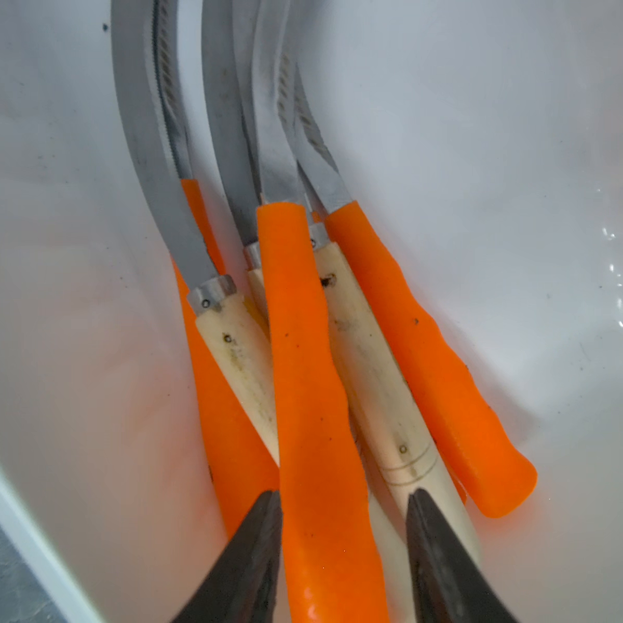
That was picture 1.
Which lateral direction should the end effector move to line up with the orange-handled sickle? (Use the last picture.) right
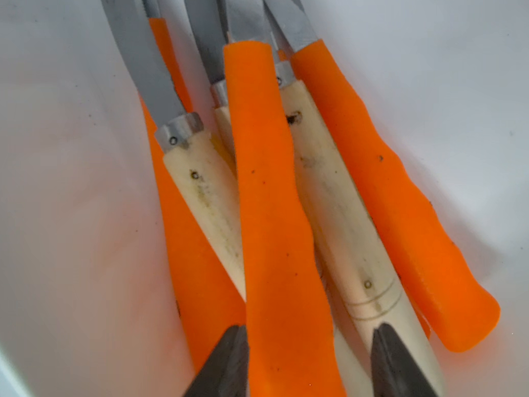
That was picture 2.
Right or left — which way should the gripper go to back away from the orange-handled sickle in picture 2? left
